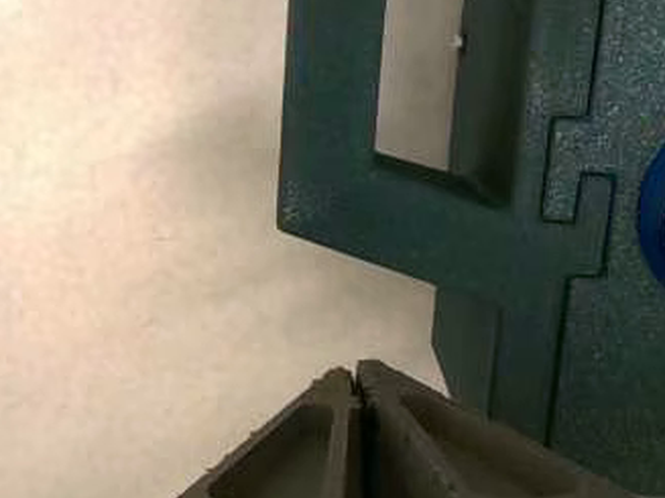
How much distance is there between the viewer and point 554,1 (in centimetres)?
13.8

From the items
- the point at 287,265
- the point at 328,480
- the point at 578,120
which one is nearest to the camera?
the point at 328,480

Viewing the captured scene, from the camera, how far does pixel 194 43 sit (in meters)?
0.219

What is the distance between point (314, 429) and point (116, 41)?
0.460ft

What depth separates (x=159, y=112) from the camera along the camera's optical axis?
0.222 meters

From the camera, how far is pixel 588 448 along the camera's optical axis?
0.496 ft

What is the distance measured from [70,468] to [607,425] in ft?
0.505

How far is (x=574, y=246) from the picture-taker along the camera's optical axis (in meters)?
0.144

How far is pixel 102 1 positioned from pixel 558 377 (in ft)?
0.469

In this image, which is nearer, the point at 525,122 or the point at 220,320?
the point at 525,122

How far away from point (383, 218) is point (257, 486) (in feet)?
0.202

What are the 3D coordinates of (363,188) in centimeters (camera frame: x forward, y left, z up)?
(14.4, -0.5, 1.0)

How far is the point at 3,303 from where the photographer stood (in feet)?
0.762

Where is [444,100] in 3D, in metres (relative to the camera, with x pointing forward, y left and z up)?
(0.223, -0.028, 0.037)

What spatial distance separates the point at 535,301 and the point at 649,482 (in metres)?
0.038

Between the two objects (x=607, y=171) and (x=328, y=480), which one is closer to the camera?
(x=328, y=480)

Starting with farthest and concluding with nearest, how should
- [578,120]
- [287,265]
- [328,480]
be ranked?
[287,265]
[578,120]
[328,480]

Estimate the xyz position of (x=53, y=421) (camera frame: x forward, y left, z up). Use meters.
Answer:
(0.239, 0.077, -0.048)

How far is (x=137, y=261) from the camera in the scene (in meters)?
0.230

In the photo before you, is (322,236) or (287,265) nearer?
(322,236)

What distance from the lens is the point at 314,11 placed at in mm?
139

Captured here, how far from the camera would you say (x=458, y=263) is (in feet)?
0.477

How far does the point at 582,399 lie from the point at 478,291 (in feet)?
0.084
